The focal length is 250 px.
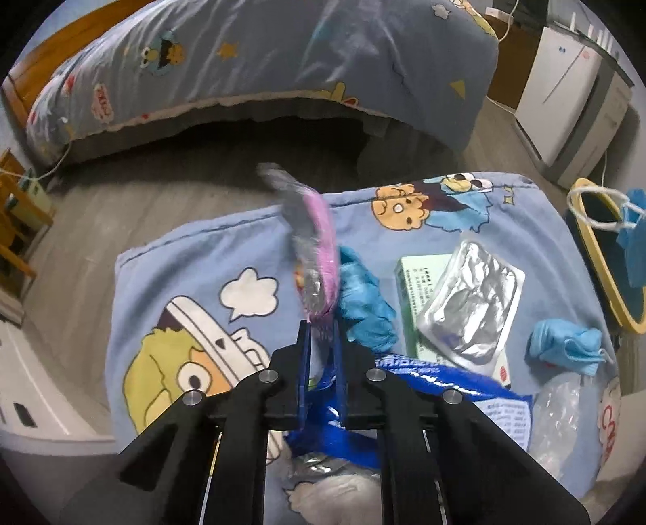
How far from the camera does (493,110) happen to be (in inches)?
31.50

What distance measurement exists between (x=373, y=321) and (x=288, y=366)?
66 millimetres

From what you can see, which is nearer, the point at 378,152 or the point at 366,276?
the point at 366,276

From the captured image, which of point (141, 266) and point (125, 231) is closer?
point (141, 266)

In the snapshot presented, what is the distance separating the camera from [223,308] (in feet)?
0.577

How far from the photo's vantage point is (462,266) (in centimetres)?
15.5

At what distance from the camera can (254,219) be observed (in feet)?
0.674

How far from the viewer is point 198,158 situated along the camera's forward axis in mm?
618

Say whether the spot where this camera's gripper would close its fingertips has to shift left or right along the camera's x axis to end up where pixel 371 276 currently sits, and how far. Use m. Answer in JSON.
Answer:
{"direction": "right", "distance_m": 0.029}

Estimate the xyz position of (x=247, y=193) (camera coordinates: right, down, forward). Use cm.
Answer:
(-17.4, -16.9, 53.9)

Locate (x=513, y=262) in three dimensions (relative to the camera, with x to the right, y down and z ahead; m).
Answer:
(0.177, -0.004, 0.182)

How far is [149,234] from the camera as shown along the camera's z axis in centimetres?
50.1

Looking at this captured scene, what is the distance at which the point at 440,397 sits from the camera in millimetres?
65

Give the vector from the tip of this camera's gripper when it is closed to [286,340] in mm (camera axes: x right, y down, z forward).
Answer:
(-25, 16, 36)

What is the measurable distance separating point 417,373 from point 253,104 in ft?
1.774

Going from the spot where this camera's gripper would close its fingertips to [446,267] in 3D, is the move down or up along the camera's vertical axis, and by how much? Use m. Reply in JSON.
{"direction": "up", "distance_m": 0.035}

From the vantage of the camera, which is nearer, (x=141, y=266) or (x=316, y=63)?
(x=141, y=266)

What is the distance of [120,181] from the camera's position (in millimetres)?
618

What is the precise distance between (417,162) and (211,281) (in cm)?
51.5

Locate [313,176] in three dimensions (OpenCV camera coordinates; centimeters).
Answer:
(-2.4, -21.1, 55.6)

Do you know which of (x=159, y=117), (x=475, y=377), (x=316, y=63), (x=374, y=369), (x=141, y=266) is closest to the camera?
(x=374, y=369)

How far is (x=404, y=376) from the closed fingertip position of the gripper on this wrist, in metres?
0.054

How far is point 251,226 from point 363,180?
1.338 ft

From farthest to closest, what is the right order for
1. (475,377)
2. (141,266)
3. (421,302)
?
1. (141,266)
2. (421,302)
3. (475,377)

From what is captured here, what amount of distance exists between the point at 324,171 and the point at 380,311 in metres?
0.492

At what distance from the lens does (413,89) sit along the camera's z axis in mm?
307

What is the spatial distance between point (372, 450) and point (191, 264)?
0.189 meters
